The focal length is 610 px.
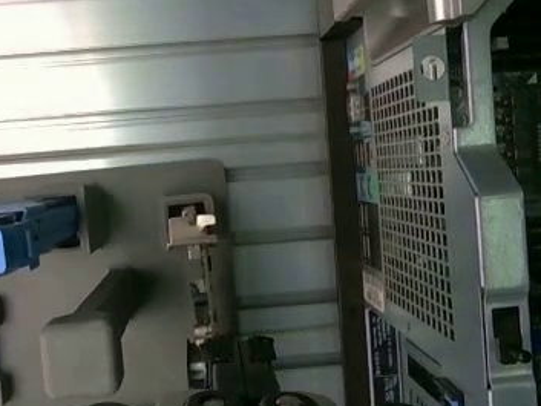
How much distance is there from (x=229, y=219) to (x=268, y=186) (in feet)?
0.105

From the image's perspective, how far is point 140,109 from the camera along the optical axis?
1.188ft

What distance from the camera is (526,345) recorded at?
0.219 meters

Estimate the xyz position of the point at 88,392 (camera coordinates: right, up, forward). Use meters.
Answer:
(-0.069, -0.072, 0.224)

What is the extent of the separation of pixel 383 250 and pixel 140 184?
147 mm

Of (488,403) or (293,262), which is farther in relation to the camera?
(293,262)

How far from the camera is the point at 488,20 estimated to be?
8.92 inches

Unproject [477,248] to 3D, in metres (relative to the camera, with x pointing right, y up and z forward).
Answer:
(0.070, -0.016, 0.216)

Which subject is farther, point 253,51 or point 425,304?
point 253,51

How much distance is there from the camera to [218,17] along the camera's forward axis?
14.34 inches

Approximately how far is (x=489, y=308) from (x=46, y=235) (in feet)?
0.584

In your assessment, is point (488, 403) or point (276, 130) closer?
point (488, 403)

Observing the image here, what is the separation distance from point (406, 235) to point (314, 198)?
99 millimetres

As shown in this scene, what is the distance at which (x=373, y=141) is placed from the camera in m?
0.326

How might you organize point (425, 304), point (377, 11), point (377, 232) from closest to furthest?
point (425, 304) < point (377, 11) < point (377, 232)

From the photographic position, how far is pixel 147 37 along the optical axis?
36.0 centimetres

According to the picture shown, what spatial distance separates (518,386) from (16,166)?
29.0 cm

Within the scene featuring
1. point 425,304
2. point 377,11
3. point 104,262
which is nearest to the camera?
point 425,304

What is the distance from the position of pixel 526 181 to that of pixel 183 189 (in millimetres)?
204

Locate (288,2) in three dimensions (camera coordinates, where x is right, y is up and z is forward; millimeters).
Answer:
(11, 124, 369)

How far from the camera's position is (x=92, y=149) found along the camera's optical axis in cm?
36.1

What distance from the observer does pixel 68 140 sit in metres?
0.359

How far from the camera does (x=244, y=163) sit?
0.372 metres
